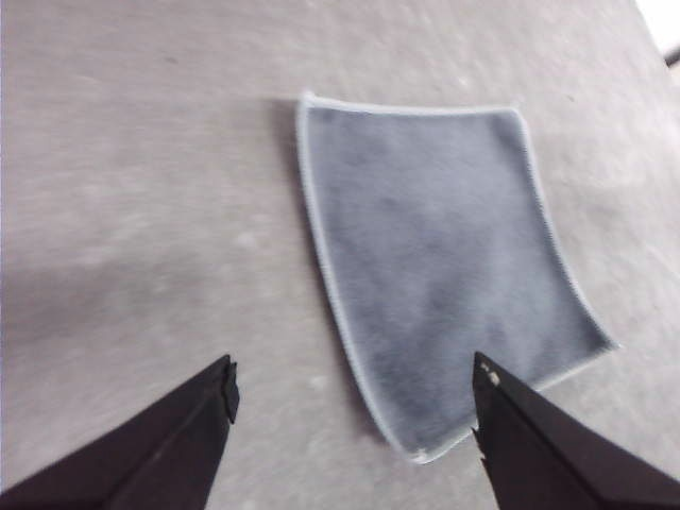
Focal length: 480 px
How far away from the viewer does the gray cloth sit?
Roughly 35.1 centimetres
